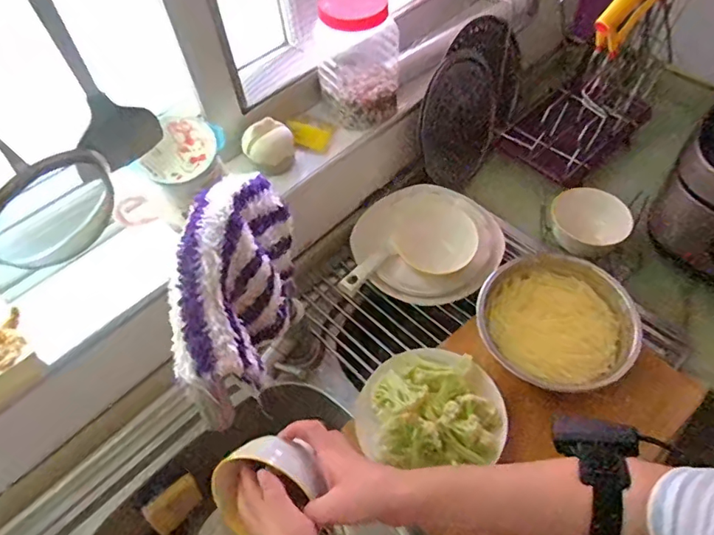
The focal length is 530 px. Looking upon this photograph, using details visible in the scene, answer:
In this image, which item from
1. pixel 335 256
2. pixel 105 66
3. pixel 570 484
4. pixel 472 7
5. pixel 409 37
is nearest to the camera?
pixel 570 484

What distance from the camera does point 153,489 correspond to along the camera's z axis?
26.97 inches

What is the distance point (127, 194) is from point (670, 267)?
0.74 metres

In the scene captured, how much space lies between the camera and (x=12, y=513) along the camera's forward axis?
63.3 centimetres

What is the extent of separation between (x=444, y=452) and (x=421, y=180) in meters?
0.43

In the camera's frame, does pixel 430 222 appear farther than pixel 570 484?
Yes

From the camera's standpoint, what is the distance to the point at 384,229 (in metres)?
0.76

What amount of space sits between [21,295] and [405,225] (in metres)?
0.48

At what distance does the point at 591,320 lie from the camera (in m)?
0.67

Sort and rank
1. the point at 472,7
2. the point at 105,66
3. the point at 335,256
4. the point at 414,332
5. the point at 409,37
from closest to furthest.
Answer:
the point at 105,66, the point at 414,332, the point at 335,256, the point at 472,7, the point at 409,37

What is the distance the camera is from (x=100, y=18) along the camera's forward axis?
579 millimetres

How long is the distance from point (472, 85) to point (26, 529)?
86.2cm

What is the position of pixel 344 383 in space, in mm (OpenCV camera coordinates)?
(-17, 159, 723)

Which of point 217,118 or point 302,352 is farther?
point 302,352

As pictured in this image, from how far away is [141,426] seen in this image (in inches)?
28.38

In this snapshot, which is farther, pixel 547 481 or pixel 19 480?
pixel 19 480

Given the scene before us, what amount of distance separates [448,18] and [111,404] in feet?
3.01

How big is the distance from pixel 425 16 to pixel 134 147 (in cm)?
76.8

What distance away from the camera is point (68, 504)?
2.182 ft

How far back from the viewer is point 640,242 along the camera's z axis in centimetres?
74.9

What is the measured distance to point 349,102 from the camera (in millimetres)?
724

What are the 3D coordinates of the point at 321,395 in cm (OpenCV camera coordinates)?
(-4.8, 17.5, 72.1)

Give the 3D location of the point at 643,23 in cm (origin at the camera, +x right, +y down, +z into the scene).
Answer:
(36.9, -31.3, 66.4)
